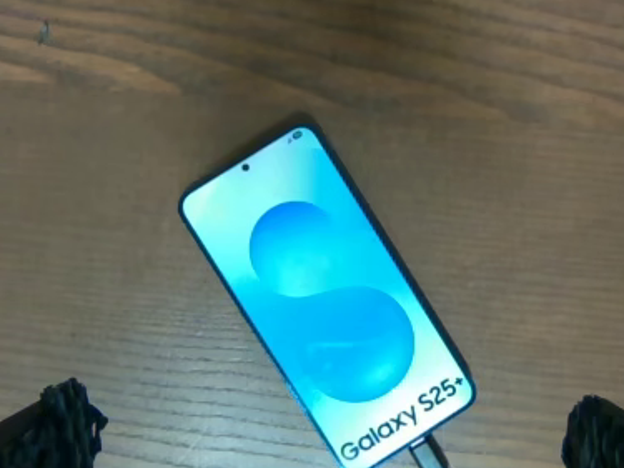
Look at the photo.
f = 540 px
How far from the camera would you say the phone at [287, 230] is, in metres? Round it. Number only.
0.25
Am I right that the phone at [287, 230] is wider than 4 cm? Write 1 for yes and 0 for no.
1
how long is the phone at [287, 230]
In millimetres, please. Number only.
157
